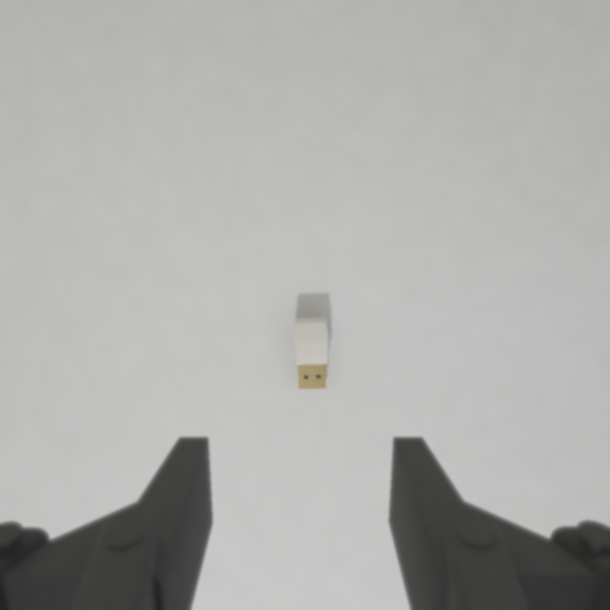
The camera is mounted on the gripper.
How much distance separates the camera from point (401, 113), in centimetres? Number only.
19.1
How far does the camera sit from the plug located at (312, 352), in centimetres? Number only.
21.0
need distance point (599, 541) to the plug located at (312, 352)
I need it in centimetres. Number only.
15.4
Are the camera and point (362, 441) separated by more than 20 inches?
no
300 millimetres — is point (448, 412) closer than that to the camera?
yes
